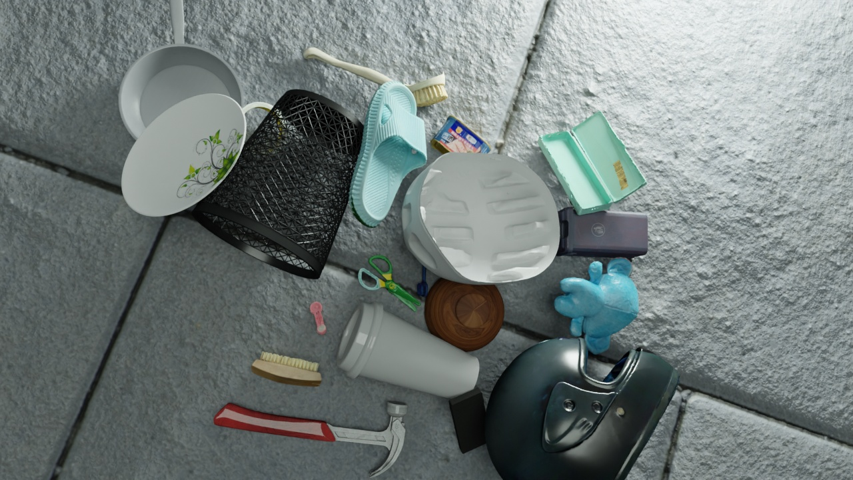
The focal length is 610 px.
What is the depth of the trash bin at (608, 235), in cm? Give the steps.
Edges: (560, 230), (648, 234)
Physical size across the view ≈ 16.2 cm
Apparent size = sqrt((648 - 560)^2 + (234 - 230)^2) = 88 px
Depth = focal length * physical size / apparent size = 610 * 16.2 / 88 = 112.3 cm
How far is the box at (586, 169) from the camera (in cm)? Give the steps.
Edges: (561, 131), (606, 210)
Physical size across the view ≈ 16.6 cm
Apparent size = sqrt((606 - 561)^2 + (210 - 131)^2) = 91 px
Depth = focal length * physical size / apparent size = 610 * 16.6 / 91 = 111.3 cm
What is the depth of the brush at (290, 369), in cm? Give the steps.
Edges: (252, 363), (322, 378)
Physical size across the view ≈ 11.9 cm
Apparent size = sqrt((322 - 252)^2 + (378 - 363)^2) = 72 px
Depth = focal length * physical size / apparent size = 610 * 11.9 / 72 = 100.8 cm
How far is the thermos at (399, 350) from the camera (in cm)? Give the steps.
Edges: (341, 336), (479, 365)
Physical size across the view ≈ 23.7 cm
Apparent size = sqrt((479 - 341)^2 + (365 - 336)^2) = 141 px
Depth = focal length * physical size / apparent size = 610 * 23.7 / 141 = 102.5 cm
